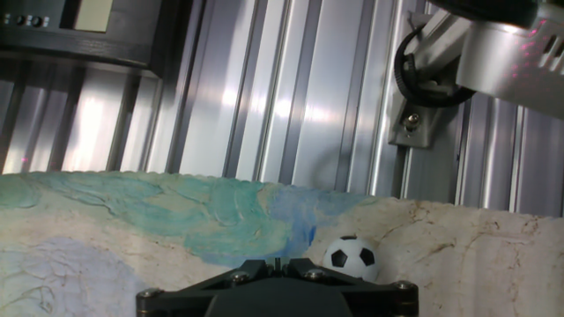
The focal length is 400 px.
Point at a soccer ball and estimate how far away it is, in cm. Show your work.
Location: (350, 258)
Edge pixels: (328, 247), (377, 264)
Apparent span = √((377 - 328)² + (264 - 247)²) = 52 px
Actual span ≈ 3.1 cm
Depth = focal length · actual span / apparent span = 400 · 3.1 / 52 = 23.8 cm
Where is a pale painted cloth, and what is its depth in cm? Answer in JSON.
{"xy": [115, 238], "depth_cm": 26.7}
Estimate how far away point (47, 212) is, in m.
0.267
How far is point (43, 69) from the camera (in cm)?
28.4
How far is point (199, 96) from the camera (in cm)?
28.4
